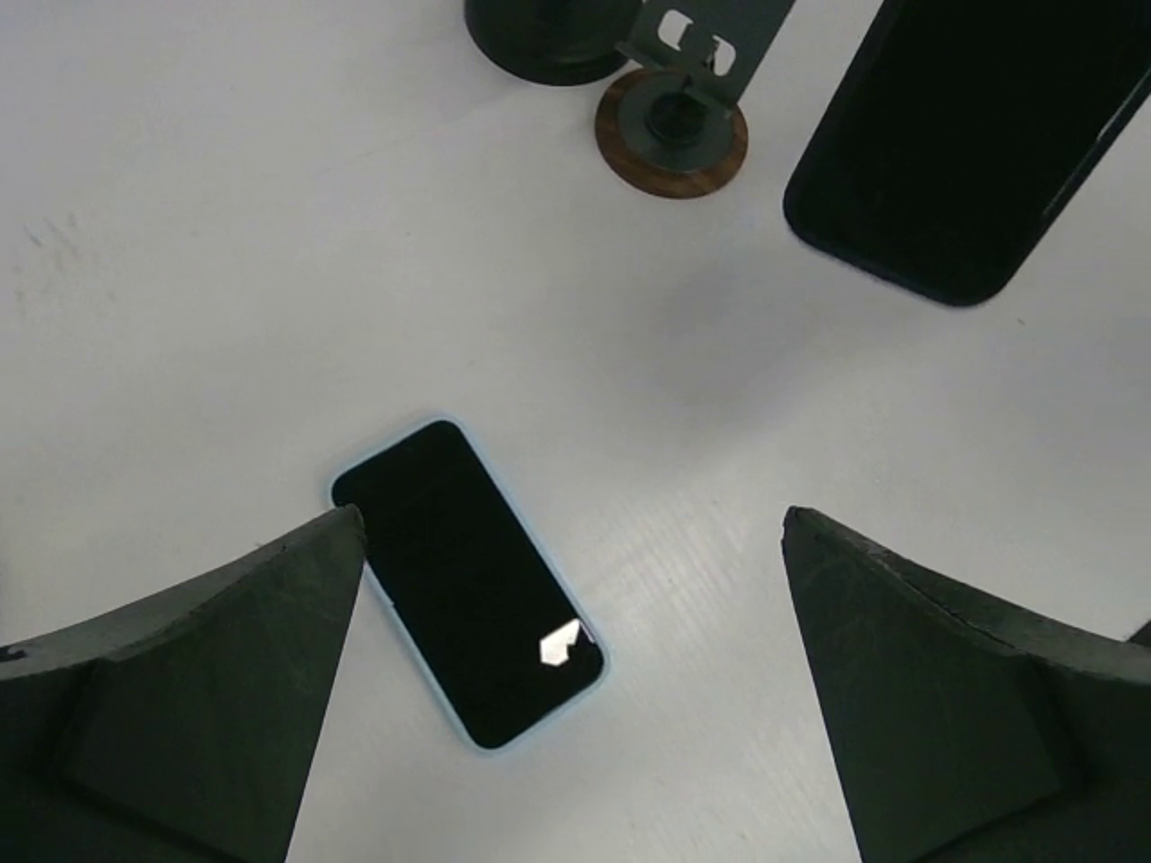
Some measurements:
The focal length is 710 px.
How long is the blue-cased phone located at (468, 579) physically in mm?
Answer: about 144 millimetres
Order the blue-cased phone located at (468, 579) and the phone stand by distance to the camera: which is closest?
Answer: the blue-cased phone
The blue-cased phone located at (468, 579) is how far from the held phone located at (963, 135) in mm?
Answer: about 255 millimetres
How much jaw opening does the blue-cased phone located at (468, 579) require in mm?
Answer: about 69 millimetres
